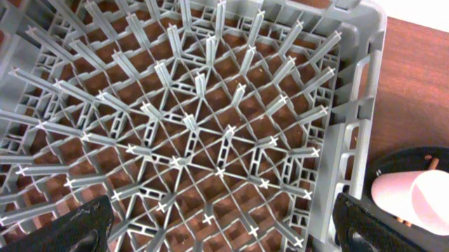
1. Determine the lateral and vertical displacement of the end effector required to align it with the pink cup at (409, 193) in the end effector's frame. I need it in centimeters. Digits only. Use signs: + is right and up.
+22.9, -12.5
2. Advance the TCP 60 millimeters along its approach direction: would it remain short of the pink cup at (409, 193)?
yes
